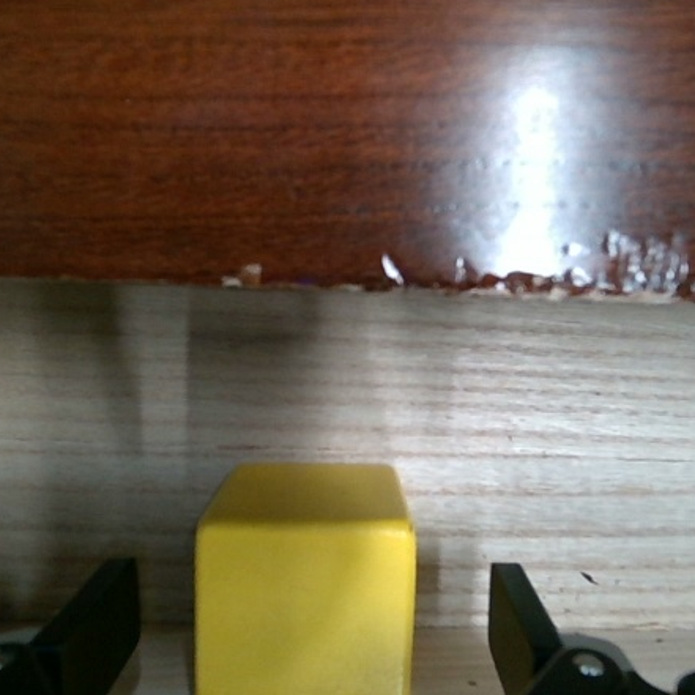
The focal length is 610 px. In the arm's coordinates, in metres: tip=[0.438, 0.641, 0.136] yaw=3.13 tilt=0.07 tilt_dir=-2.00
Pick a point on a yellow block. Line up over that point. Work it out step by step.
Yellow block: pixel (304, 547)
Going straight down, the gripper lands at: (320, 579)
Offset right in the image ≈ -0.002 m
Offset up in the image ≈ 0.019 m
Image right, in the arm's axes = (cos(yaw), sin(yaw)) = (cos(3.13), sin(3.13)) = (-1.000, 0.012)
Image up, in the arm's axes = (-sin(yaw), cos(yaw)) = (-0.012, -1.000)
Move = offset right × image right + offset up × image up = -0.002 × (-1.000, 0.012) + 0.019 × (-0.012, -1.000) = (0.002, -0.019) m
New position = tip + move = (0.438, 0.641) + (0.002, -0.019) = (0.440, 0.622) m
Distance to move = √(0.002² + (-0.019)²) = 0.019 m
Lined up to begin with (within 0.02 m)? 0.019 < 0.02, so yes
